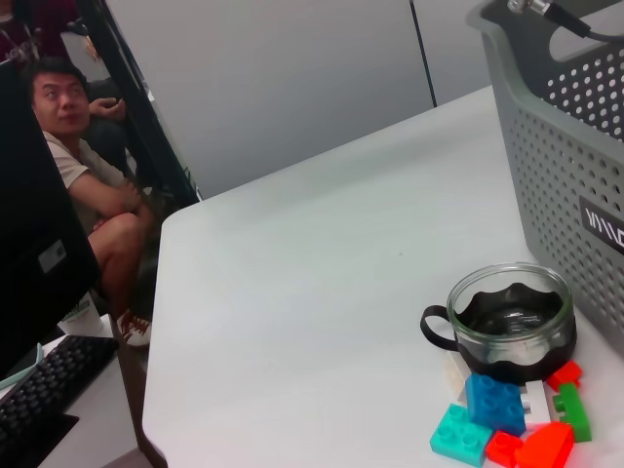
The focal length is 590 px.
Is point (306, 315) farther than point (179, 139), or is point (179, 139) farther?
point (179, 139)

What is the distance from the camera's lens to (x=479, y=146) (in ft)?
2.165

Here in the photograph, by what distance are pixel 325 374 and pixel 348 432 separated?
60 mm

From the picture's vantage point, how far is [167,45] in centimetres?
80.1

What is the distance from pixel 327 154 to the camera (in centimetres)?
78.6

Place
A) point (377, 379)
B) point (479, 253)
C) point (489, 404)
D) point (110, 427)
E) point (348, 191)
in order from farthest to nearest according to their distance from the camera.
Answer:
point (110, 427) > point (348, 191) > point (479, 253) > point (377, 379) > point (489, 404)

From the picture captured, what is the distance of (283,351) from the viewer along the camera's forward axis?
48.2 centimetres

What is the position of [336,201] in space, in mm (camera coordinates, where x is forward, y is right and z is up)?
(669, 21, 41)

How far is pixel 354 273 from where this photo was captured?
53.8cm

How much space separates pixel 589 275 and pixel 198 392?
0.995ft

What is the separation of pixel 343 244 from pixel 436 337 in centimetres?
19.0

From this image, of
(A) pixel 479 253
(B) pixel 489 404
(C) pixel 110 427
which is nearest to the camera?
(B) pixel 489 404

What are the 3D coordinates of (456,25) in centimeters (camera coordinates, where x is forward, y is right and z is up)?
(84.2, 19.6, 29.9)

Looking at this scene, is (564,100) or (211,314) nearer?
(564,100)

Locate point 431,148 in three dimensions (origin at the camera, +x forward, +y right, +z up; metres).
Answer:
(0.696, 0.133, 0.104)

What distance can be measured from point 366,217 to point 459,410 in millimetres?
284

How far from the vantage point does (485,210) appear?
0.552m

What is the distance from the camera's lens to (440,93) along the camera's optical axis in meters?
0.884

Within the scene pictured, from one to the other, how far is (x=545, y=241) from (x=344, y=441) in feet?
0.634

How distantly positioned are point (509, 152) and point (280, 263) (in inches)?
10.37

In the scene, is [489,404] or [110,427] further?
[110,427]

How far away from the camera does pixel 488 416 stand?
345 millimetres

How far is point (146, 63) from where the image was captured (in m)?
0.809
